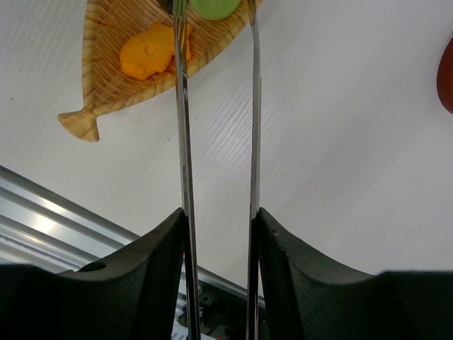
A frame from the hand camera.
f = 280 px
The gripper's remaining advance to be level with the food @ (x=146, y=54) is 5in.
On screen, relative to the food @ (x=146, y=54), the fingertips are lower.
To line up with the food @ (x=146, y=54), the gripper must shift left.
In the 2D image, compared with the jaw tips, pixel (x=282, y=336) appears lower.
